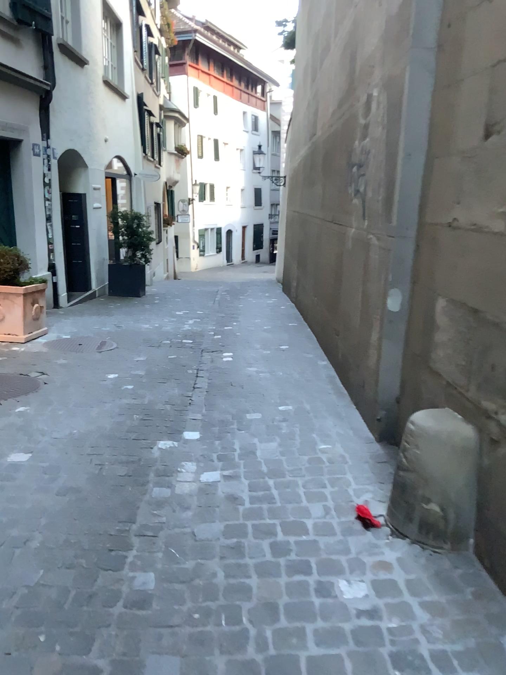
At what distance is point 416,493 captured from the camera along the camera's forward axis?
217 cm

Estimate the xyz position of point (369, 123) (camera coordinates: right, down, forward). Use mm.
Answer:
(706, -1244, 3383)

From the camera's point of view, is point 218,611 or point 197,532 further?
point 197,532

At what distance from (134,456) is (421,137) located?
7.16 ft

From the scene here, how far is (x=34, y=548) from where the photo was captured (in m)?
2.11

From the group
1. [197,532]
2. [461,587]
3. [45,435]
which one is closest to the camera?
[461,587]

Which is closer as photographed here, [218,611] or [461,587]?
[218,611]

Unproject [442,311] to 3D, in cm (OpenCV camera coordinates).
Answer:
(82, -8, 242)

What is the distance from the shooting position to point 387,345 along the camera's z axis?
9.89 feet

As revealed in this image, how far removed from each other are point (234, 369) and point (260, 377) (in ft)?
1.14

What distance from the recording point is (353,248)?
412 cm

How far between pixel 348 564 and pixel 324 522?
298 mm

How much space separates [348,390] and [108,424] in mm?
1694

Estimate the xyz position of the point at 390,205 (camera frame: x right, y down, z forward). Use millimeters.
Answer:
(734, -661, 2979)

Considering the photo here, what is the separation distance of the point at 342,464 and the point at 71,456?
1410 mm

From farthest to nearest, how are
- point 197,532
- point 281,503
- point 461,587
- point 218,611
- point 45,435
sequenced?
point 45,435 > point 281,503 > point 197,532 > point 461,587 > point 218,611

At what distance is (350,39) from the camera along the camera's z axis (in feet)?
14.3

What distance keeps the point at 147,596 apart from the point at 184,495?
0.71 meters

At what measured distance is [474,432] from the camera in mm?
2160

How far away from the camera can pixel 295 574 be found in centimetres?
198

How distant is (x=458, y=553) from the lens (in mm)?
2090

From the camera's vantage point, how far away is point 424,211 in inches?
108

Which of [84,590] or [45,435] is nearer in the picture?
[84,590]
